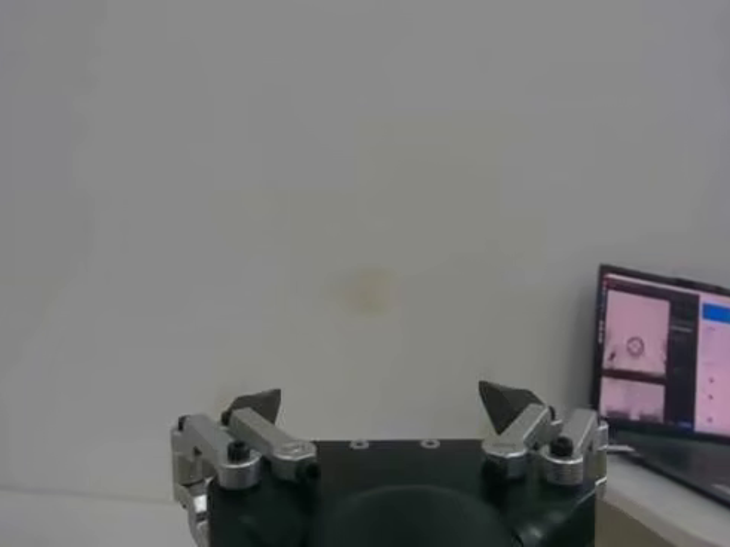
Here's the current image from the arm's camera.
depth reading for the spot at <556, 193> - 764 millimeters
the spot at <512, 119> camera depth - 750 millimeters
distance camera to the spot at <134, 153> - 637 millimeters
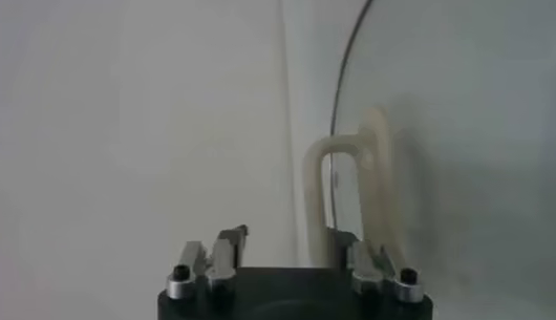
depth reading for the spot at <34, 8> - 464 millimeters
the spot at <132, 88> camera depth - 481 millimeters
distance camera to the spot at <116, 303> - 488 millimeters
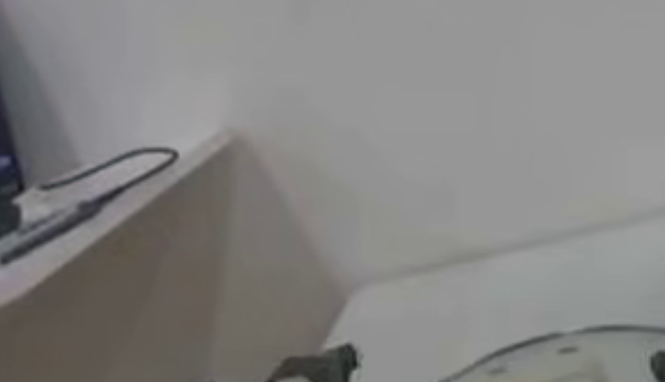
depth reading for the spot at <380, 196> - 775 millimeters
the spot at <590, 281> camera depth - 620 millimeters
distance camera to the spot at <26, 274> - 536 millimeters
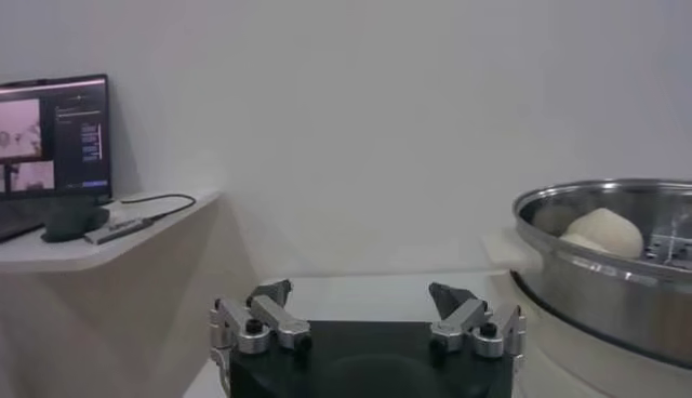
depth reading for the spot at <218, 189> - 741 millimeters
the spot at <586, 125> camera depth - 631 millimeters
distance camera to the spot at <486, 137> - 658 millimeters
